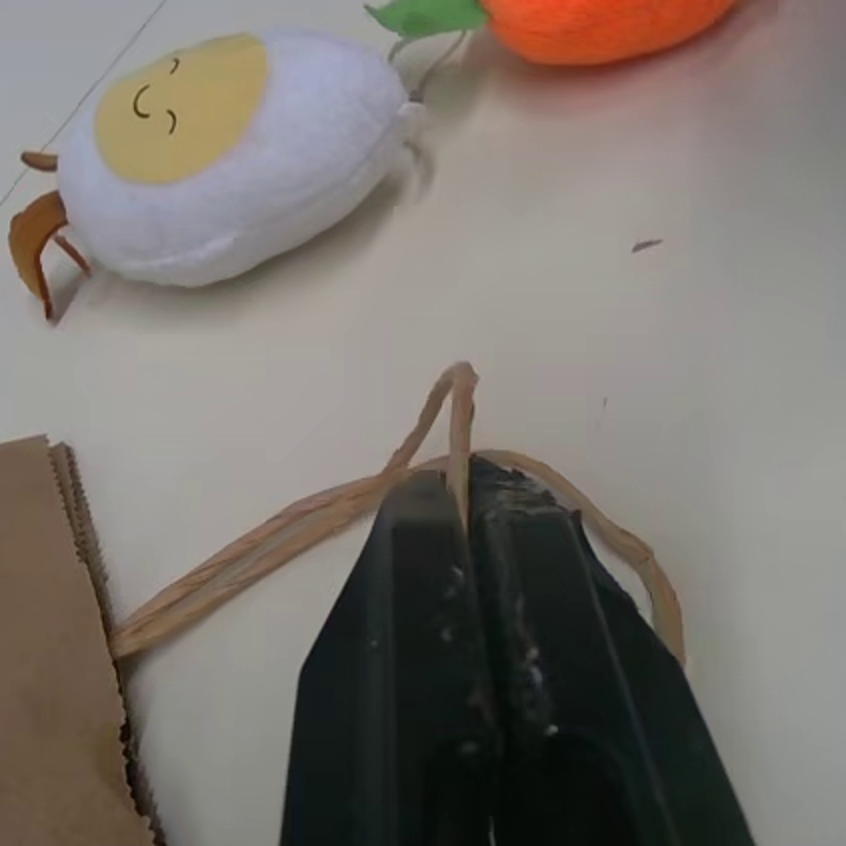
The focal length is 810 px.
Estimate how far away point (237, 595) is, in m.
0.15
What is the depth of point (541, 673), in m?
0.06
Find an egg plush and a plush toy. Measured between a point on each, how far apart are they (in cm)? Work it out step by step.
Egg plush: at (231, 151), depth: about 18.3 cm
Plush toy: at (561, 7), depth: about 20.0 cm
Gap across the image: about 9.0 cm
Depth gap = 20.0 - 18.3 = 1.7 cm
Total distance = sqrt(gap across the image^2 + depth gap^2) = sqrt(9.0^2 + 1.7^2) = 9.2 cm
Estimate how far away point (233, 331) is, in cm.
20.3
